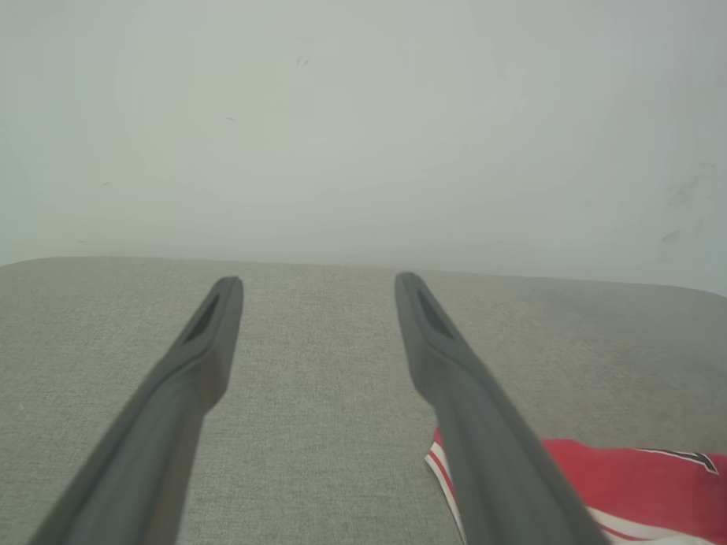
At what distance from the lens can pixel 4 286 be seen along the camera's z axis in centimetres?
41.5

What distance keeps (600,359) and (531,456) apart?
0.410 meters

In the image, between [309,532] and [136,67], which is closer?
[309,532]

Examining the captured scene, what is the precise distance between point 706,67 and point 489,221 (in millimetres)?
434

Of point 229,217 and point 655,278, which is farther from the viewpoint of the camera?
point 655,278

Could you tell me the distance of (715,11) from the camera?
603 mm

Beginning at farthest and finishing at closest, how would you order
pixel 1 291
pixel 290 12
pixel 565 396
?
pixel 290 12
pixel 1 291
pixel 565 396

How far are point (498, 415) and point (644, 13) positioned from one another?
79.2 cm

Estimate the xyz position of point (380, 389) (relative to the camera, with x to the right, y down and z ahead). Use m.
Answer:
(0.013, 0.098, 0.333)

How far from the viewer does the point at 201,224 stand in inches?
26.17

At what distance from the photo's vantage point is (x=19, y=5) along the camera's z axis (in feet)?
1.563

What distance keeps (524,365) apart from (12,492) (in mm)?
408

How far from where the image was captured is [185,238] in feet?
2.210

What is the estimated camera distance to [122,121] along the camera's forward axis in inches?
22.38

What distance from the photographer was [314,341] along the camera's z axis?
1.238 feet

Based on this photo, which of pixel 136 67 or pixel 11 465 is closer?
pixel 11 465

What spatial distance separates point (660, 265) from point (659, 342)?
0.480 metres

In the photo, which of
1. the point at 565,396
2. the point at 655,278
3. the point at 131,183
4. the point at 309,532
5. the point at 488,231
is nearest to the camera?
the point at 309,532

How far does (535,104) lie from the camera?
25.06 inches

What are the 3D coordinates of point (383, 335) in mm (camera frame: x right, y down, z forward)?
(20, 63, 398)

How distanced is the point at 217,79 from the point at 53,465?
527mm

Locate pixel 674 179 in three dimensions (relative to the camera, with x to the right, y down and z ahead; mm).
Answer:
(583, -176, 738)

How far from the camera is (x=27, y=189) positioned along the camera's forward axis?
0.604 m
